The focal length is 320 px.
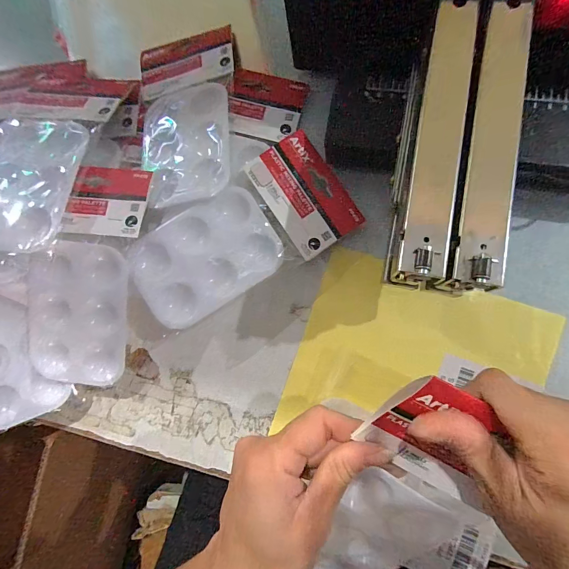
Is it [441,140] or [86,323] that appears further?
[86,323]

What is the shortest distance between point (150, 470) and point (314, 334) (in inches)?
16.04

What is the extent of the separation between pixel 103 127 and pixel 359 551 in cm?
39.4

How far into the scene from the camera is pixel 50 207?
261 millimetres

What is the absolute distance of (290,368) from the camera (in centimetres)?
29.7

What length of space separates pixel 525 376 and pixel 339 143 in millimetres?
250

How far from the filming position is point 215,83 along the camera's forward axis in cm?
30.6

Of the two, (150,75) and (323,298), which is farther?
(150,75)

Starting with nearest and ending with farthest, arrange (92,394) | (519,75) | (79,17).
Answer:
(519,75) < (92,394) < (79,17)

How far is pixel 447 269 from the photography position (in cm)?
17.6

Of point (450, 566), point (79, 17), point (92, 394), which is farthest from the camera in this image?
point (79, 17)

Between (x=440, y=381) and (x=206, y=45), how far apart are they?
0.359 meters

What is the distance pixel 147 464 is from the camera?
512 millimetres

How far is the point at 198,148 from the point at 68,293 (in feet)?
0.552

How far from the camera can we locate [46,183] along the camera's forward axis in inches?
10.46

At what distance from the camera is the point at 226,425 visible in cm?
29.9

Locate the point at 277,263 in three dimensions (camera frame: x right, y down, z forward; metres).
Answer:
(-0.006, -0.018, 0.281)

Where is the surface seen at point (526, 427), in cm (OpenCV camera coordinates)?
(10.2, 6.0, 13.7)

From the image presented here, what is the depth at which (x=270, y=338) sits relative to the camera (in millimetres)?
304

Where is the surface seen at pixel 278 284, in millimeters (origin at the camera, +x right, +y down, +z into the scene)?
(-5, 0, 305)

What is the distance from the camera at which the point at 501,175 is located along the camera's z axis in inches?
7.07

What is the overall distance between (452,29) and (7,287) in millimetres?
394

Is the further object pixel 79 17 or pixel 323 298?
pixel 79 17
